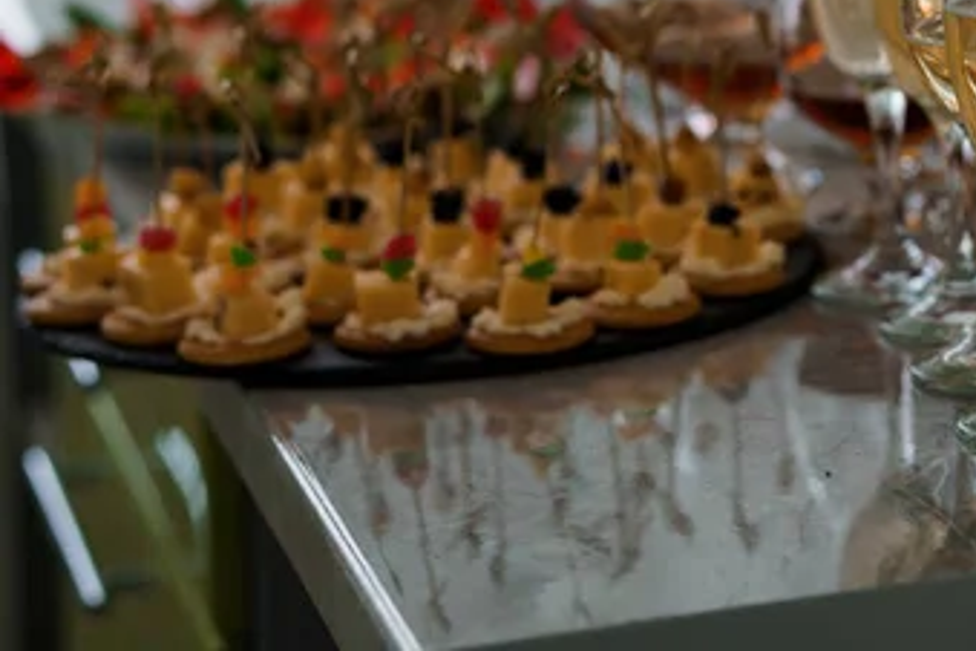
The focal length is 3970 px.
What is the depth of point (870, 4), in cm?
142.8
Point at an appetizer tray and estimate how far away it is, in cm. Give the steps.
Pixel: (441, 358)
Endpoints: (44, 347), (810, 283)
Span in pixels = sqrt((810 - 44)^2 + (347 - 283)^2) = 769 px
Actual span: about 26.9 cm
Distance from the camera = focal length * actual span / span in pixels = 3970 * 26.9 / 769 = 138.9 cm
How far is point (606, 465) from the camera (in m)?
1.281
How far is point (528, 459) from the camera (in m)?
1.291
